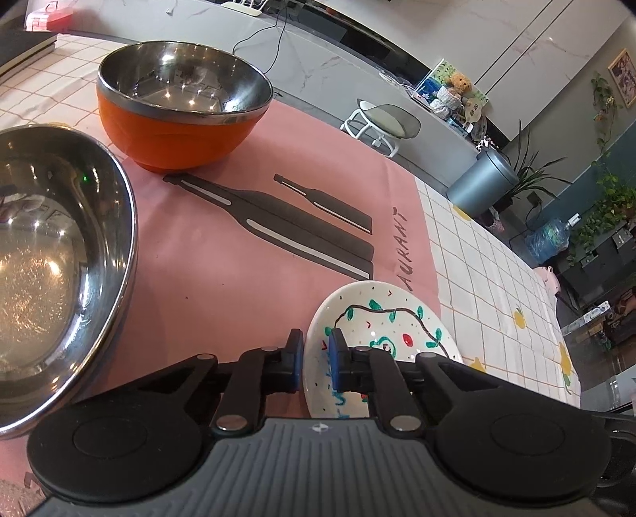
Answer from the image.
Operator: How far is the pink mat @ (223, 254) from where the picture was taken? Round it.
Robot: approximately 0.19m
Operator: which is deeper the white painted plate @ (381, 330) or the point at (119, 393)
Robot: the white painted plate @ (381, 330)
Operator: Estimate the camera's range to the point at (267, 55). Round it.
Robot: approximately 1.17m
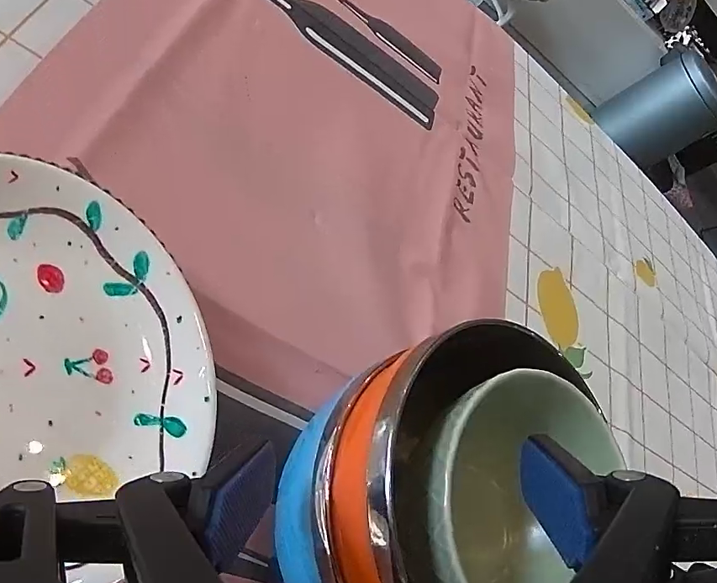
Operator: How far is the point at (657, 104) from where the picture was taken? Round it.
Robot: approximately 1.62m
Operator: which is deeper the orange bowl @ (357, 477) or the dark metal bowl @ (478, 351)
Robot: the dark metal bowl
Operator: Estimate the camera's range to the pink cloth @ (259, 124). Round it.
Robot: approximately 0.32m
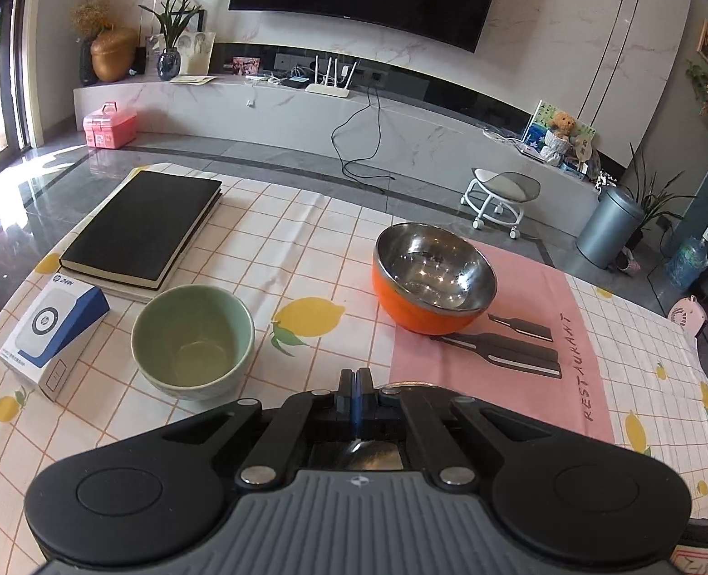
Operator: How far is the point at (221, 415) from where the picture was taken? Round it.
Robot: approximately 0.09m
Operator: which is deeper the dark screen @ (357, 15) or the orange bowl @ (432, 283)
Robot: the dark screen
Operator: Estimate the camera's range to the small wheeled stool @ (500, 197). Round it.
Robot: approximately 1.30m
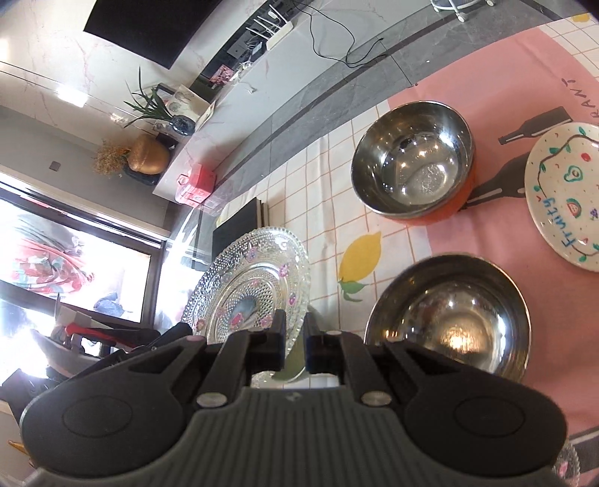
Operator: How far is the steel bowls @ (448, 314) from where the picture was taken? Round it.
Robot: approximately 0.20m
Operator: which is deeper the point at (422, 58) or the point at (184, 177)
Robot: the point at (184, 177)
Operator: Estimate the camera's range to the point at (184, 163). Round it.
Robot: approximately 1.94m
